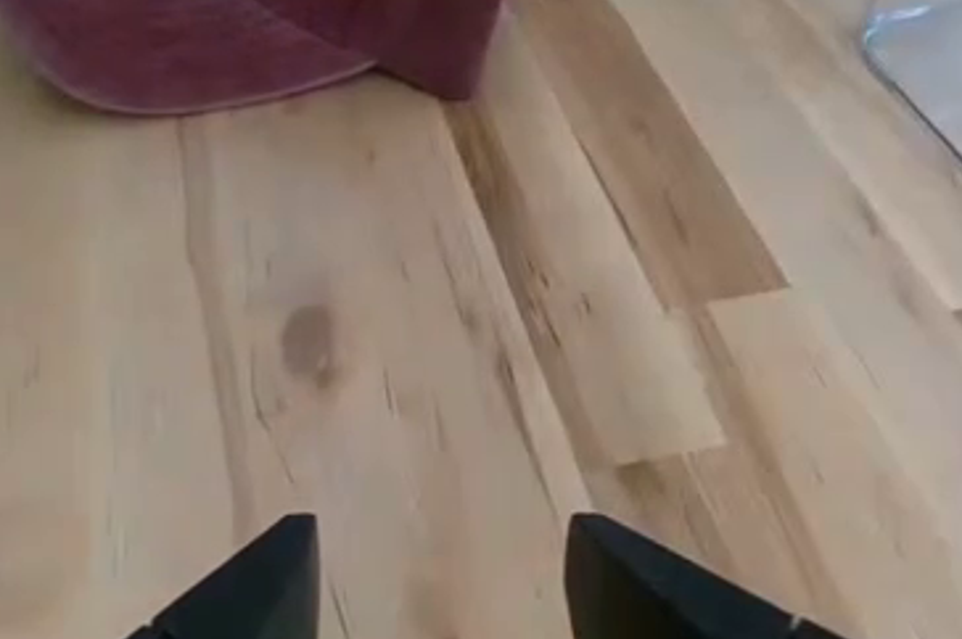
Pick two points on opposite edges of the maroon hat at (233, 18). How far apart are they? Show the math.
Real size ~ 17.5 cm
Opposite edges: (6, 18), (495, 18)
Size in the image = 495 - 6 = 489 px
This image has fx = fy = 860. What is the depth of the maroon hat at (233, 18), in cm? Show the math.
Depth = focal length * real size / size in the image = 860 * 17.5 / 489 = 30.8 cm
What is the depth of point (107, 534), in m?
0.228
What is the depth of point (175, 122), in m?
0.320
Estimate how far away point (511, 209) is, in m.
0.292
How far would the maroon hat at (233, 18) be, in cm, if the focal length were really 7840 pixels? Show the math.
Depth = focal length * real size / size in the image = 7840 * 17.5 / 489 = 280.6 cm
